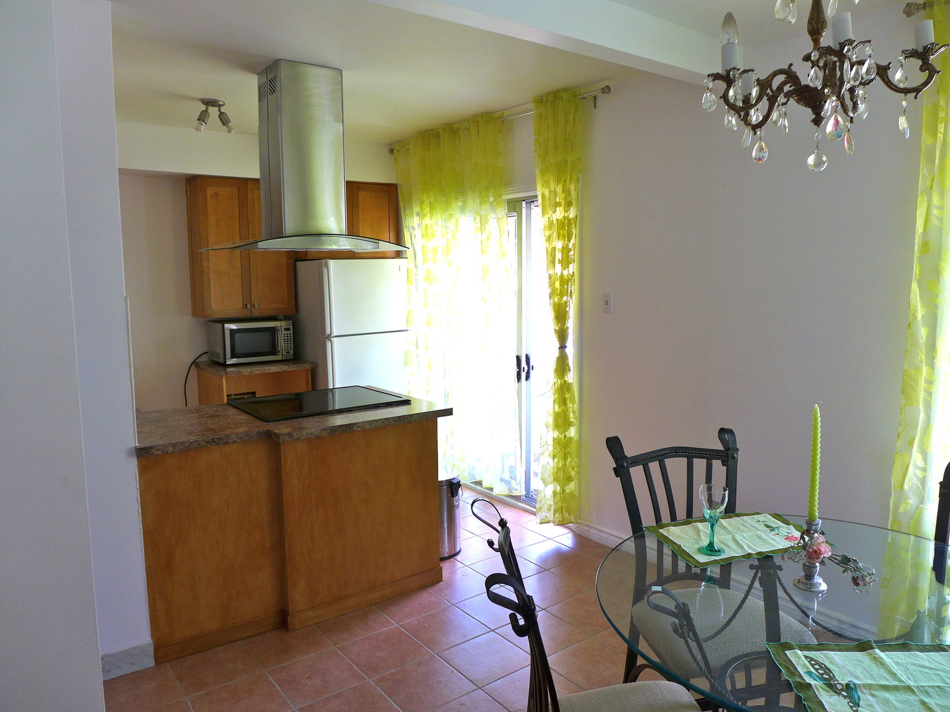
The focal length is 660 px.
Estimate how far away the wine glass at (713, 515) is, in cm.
193.8
